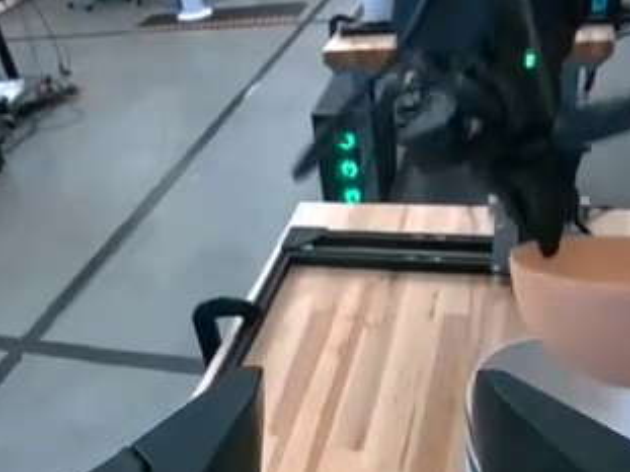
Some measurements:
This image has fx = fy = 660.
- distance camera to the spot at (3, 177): 373.1 cm
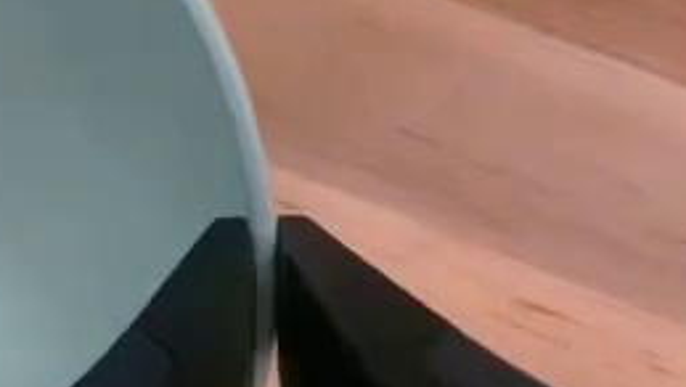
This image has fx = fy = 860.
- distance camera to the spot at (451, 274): 19.6 cm
